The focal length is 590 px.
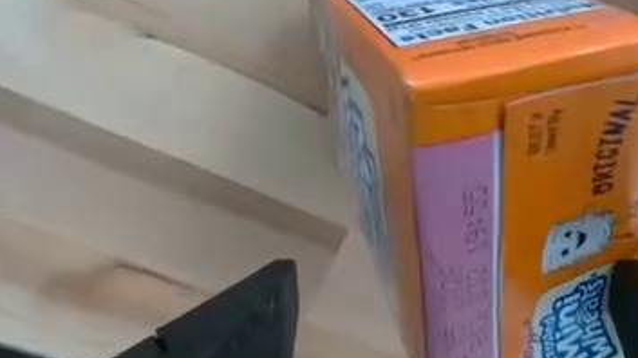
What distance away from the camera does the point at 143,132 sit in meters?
0.208

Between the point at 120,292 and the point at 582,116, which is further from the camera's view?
the point at 120,292

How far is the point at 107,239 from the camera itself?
0.221 metres

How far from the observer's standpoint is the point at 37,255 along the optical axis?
22.5cm

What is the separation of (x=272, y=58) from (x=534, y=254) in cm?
12.8

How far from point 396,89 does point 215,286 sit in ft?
0.518

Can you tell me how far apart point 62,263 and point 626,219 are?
0.195 metres

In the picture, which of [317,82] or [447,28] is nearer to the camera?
[447,28]

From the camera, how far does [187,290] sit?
8.90 inches

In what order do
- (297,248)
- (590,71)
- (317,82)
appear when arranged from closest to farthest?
1. (590,71)
2. (317,82)
3. (297,248)

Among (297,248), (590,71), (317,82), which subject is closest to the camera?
(590,71)

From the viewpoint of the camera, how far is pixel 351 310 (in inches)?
8.96

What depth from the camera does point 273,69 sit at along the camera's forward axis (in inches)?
7.82

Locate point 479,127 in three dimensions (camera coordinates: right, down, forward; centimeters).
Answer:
(2.3, -0.7, 8.1)

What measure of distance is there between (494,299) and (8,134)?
0.176m

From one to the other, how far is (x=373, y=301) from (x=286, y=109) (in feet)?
0.265

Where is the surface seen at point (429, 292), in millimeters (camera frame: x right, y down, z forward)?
(18, 18, 93)

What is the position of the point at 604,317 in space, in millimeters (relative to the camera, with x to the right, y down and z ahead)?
(53, 26, 102)

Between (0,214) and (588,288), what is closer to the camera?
(588,288)

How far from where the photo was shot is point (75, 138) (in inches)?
8.23

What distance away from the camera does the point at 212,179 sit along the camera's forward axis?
213mm

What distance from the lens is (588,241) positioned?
93 mm

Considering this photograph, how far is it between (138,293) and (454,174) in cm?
17.3
